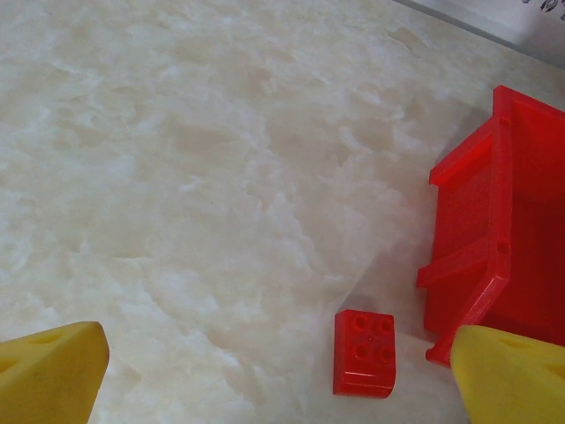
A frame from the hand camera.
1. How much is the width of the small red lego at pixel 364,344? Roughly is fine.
3 centimeters
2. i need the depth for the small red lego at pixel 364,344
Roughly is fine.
20 centimeters
